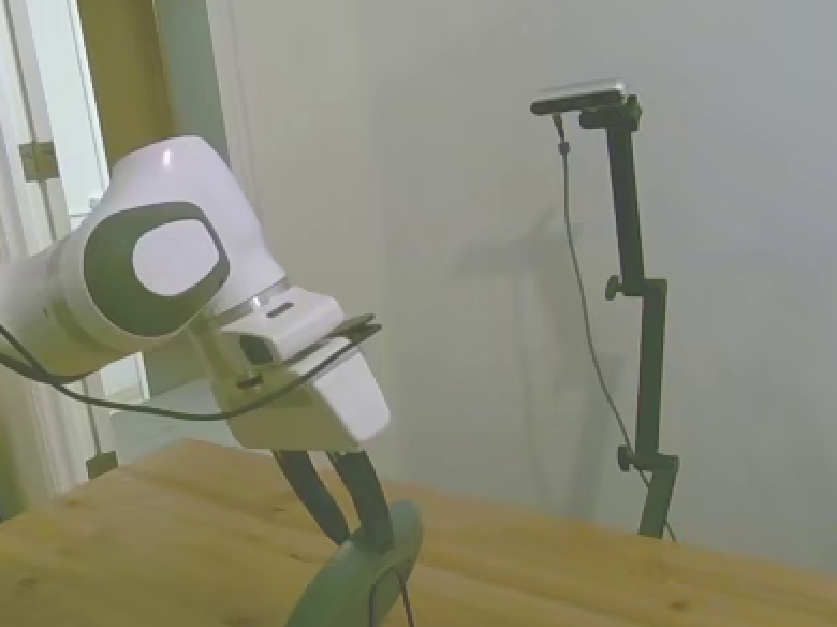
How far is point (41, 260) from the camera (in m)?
0.585
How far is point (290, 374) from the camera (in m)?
0.584
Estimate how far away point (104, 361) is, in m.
0.591
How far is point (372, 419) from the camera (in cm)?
58.4
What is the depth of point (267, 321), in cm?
60.2
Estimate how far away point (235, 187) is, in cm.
62.5
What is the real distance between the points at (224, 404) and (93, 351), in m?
0.180
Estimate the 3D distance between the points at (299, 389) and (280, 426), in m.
0.061
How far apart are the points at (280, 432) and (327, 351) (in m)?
0.110
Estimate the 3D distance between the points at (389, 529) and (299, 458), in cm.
10.3
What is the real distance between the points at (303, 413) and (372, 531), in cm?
10.9
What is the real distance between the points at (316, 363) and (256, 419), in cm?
13.1
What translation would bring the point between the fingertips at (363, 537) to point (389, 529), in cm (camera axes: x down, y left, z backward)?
-1.6, -1.7, 4.0
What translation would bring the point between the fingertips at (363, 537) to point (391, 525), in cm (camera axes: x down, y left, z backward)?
-1.9, -1.9, 3.9
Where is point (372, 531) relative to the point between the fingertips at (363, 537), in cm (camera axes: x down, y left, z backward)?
-1.6, -0.3, 4.6
